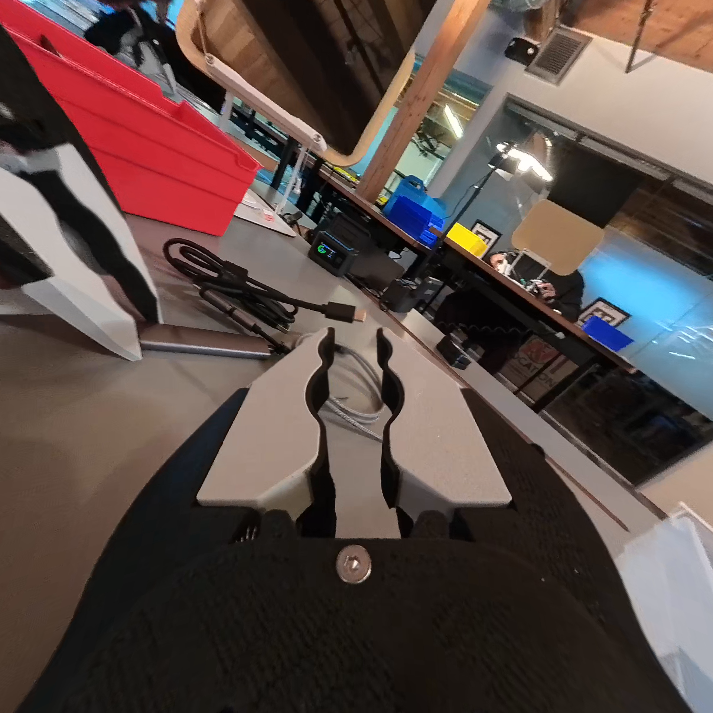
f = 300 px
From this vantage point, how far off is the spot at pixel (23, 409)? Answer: roughly 13.1 centimeters
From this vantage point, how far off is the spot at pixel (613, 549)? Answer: roughly 33.1 centimeters
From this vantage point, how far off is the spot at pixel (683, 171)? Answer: roughly 266.0 centimeters
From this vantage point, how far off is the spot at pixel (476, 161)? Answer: roughly 360.4 centimeters
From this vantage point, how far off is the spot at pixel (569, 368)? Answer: roughly 341.9 centimeters
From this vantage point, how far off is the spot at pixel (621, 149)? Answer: roughly 287.7 centimeters
